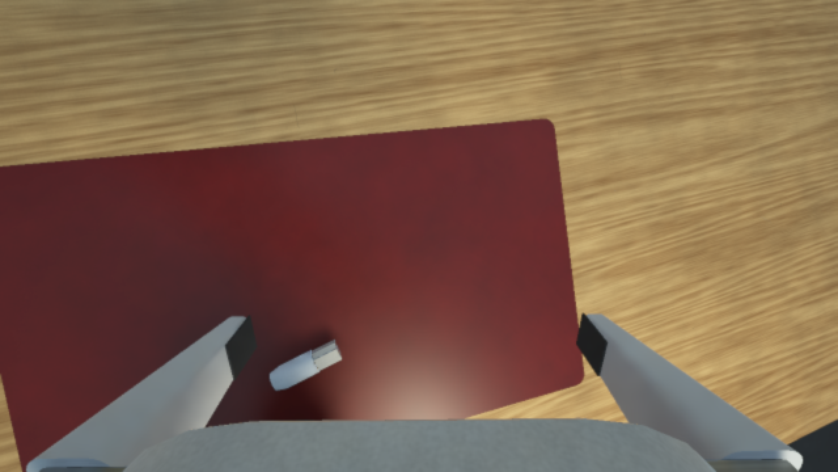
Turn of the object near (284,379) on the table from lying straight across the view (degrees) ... 24°
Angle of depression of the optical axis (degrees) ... 77°
